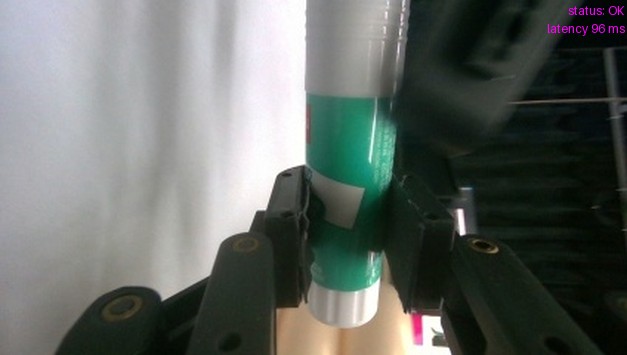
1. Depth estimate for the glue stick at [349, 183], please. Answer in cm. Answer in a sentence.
It's about 8.6 centimetres away.
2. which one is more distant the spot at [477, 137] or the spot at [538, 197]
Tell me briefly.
Looks like the spot at [538, 197].
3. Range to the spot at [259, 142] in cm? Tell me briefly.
Maybe 23.5 centimetres.
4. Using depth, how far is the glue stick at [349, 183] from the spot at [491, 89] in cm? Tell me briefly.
About 3.9 centimetres.
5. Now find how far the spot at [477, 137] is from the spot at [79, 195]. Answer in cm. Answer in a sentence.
It's about 10.4 centimetres.
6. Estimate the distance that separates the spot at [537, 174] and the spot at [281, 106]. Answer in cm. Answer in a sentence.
The distance is about 244.1 centimetres.
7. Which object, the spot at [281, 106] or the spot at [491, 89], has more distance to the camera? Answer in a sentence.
The spot at [281, 106] is the more distant one.
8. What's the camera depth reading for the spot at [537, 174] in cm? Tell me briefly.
217.2 centimetres or so.
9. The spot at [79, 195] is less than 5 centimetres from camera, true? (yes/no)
no
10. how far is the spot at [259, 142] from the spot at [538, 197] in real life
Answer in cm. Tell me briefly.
Somewhere around 249.2 centimetres.
